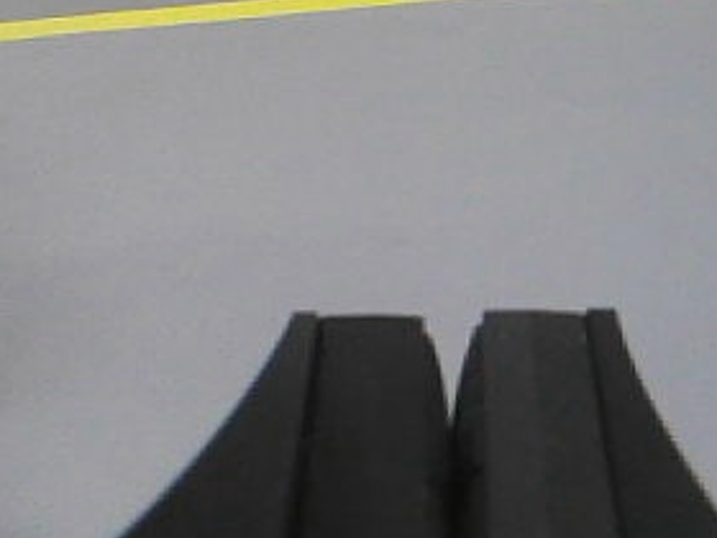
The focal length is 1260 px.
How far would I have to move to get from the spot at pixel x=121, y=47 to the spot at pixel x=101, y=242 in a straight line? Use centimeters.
Roughly 44.2 centimeters.
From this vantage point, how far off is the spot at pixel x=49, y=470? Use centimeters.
Roughly 131.7 centimeters.
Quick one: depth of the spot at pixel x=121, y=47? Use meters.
Roughly 1.887 meters.
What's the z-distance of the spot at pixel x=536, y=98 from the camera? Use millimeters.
Roughly 1629 millimeters.
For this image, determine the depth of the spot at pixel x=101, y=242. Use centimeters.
Roughly 155.8 centimeters.
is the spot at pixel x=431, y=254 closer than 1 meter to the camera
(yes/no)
No.
